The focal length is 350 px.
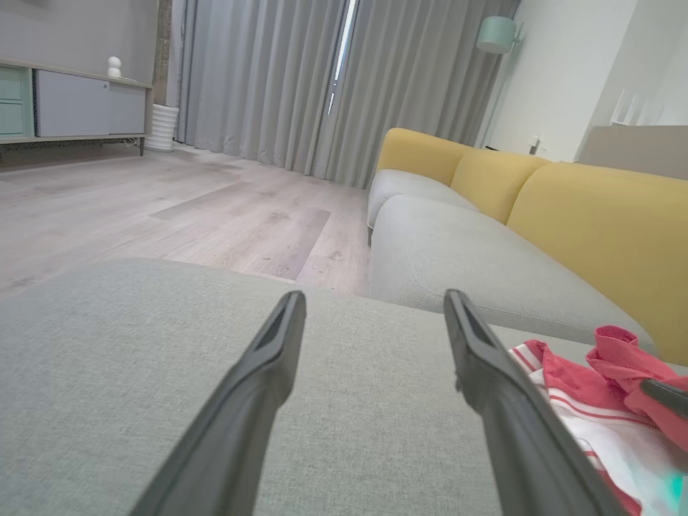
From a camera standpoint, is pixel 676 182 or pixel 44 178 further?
pixel 44 178

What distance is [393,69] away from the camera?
3337mm

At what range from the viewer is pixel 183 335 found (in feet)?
1.002

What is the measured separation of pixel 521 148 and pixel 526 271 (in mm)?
1940

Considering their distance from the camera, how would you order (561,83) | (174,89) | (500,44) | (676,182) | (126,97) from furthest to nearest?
1. (174,89)
2. (500,44)
3. (126,97)
4. (561,83)
5. (676,182)

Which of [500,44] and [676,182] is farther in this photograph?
[500,44]

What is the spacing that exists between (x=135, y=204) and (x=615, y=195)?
1906 mm

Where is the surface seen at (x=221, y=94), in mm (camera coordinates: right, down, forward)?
(-1176, -1569, 3509)

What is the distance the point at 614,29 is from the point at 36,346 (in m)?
2.359

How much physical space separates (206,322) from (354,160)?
3465mm

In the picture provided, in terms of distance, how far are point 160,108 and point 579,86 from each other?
9.461ft

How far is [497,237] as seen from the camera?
1.048m

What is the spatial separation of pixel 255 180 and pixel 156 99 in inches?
40.19

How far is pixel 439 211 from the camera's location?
1274 millimetres

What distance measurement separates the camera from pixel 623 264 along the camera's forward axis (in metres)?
0.851

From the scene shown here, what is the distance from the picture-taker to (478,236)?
0.998 metres

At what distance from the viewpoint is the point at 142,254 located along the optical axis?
1.247 meters

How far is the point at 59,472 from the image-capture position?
0.181 meters

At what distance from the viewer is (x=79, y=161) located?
7.146 feet

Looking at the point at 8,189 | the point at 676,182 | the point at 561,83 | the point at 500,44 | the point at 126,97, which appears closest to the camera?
the point at 676,182

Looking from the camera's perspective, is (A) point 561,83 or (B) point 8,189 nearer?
(B) point 8,189

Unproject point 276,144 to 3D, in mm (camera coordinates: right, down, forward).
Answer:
(-672, -1138, 3623)

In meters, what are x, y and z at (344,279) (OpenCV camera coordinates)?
(0.003, 0.088, 1.418)
